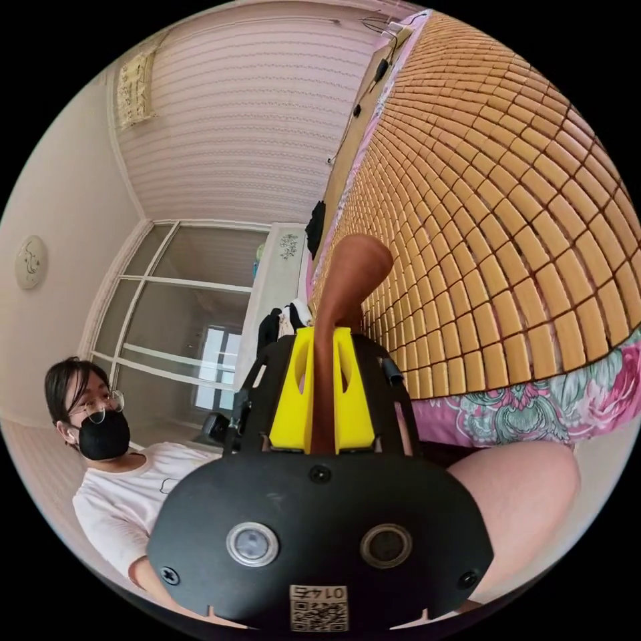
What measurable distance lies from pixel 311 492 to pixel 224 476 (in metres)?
0.03

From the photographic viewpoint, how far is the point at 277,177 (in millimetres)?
1488

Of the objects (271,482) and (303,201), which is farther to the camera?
(303,201)

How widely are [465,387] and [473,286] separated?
0.354 feet

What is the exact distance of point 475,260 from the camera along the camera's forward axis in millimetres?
159

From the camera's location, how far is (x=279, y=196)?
5.504ft

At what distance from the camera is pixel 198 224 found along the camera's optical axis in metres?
1.85

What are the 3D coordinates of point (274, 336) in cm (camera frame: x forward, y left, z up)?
(96.5, 25.7, -4.1)

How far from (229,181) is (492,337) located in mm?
2343

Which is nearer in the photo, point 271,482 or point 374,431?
point 271,482

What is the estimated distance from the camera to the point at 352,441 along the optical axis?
59 millimetres

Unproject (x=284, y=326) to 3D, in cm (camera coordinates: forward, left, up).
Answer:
(100.4, 21.2, 1.2)

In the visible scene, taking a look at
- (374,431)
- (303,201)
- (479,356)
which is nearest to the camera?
(374,431)

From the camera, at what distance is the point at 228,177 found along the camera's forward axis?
4.668 ft

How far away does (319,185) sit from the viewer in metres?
1.56

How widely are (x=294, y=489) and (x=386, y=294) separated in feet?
1.18

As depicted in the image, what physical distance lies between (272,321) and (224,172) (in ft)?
5.80

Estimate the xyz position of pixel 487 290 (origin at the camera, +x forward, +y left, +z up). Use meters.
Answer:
(0.144, -0.165, 0.038)

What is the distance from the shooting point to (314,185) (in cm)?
157.2

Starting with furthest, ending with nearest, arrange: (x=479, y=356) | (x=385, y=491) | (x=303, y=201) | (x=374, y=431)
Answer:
(x=303, y=201) > (x=479, y=356) > (x=374, y=431) > (x=385, y=491)

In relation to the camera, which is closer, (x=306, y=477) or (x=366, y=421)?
(x=306, y=477)

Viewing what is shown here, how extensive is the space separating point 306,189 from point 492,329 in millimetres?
2068

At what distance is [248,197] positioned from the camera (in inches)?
65.44
